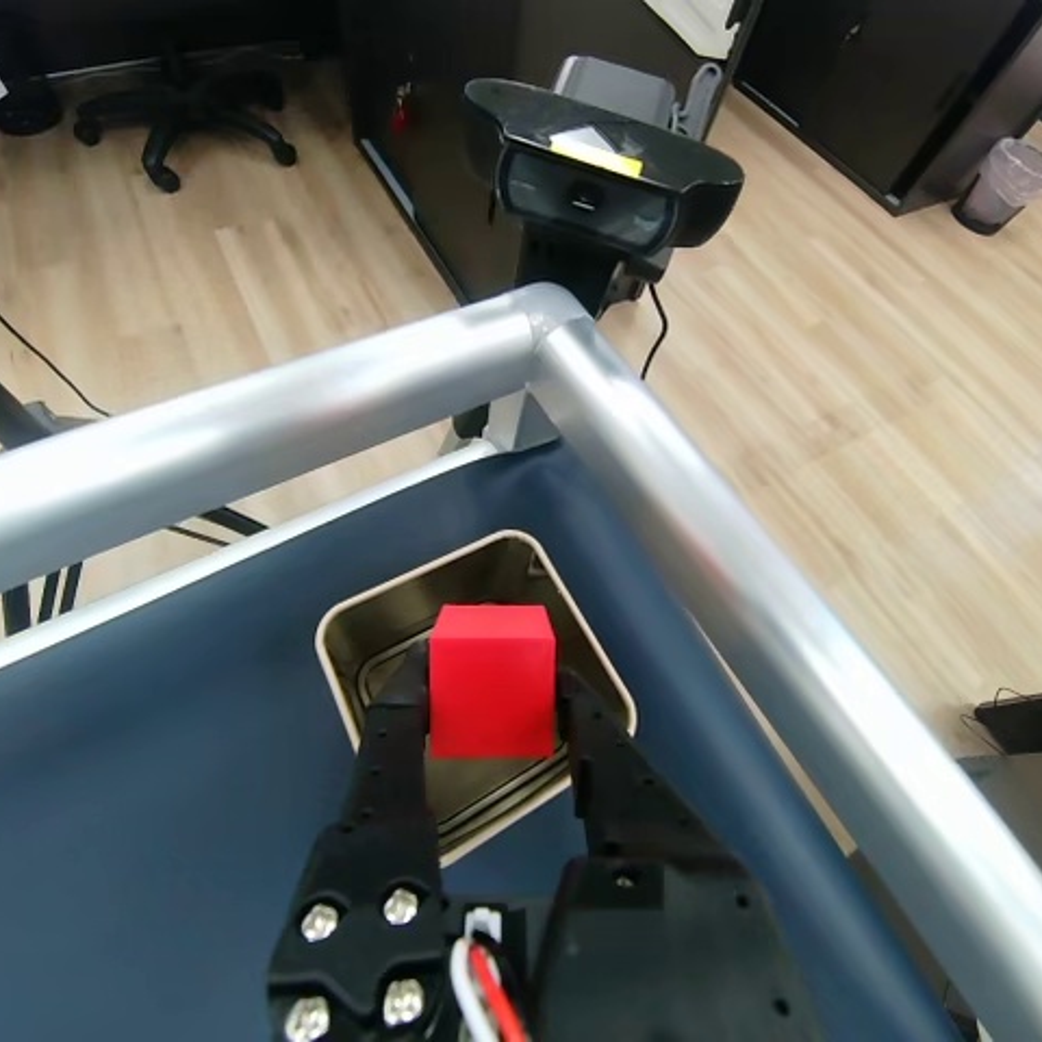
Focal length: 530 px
Query: i wonder if the container @ (1019,172) is wider than 0.3 meters
(yes/no)
Result: no
Query: What's the z-distance of the container @ (1019,172) from the camera?
Result: Somewhere near 1.47 meters.
